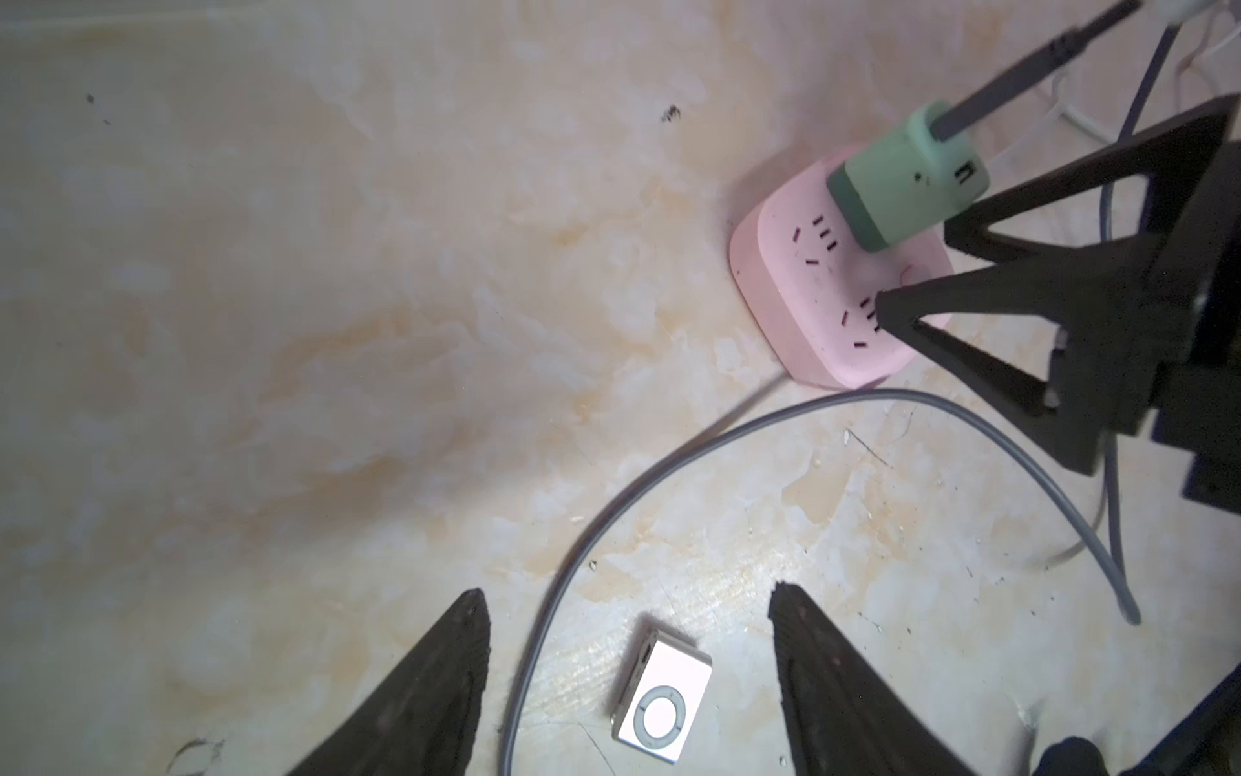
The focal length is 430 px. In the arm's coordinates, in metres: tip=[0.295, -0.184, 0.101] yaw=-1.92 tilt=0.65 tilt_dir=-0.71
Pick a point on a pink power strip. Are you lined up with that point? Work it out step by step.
Pink power strip: at (808, 276)
Spot straight below the gripper: (569, 531)
Error right in the picture ~ 0.101 m
Error up in the picture ~ 0.104 m
Picture right, in the arm's axes = (cos(yaw), sin(yaw)) = (cos(-1.92), sin(-1.92)) = (-0.342, -0.940)
Picture up, in the arm's axes = (-sin(yaw), cos(yaw)) = (0.940, -0.342)
Move = error right * picture right + error up * picture up = 0.101 * (-0.342, -0.940) + 0.104 * (0.940, -0.342) = (0.063, -0.131) m
Target = tip + move = (0.295, -0.184) + (0.063, -0.131) = (0.358, -0.315) m
Distance to move = sqrt(0.063**2 + (-0.131)**2) = 0.145 m
Lined up (within 0.02 m)? 0.145 >= 0.02, so no
